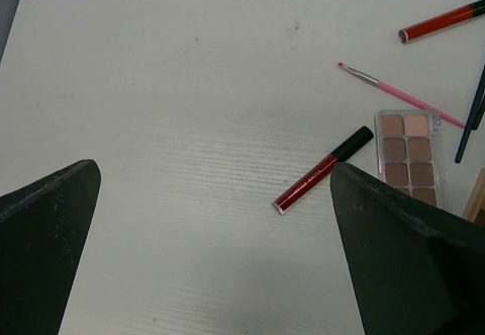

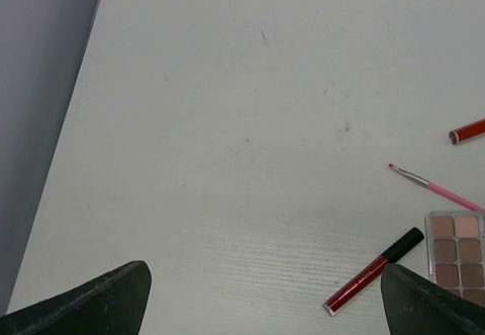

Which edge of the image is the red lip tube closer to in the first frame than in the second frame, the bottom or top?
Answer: top
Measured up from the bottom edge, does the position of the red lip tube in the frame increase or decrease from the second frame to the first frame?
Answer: increase
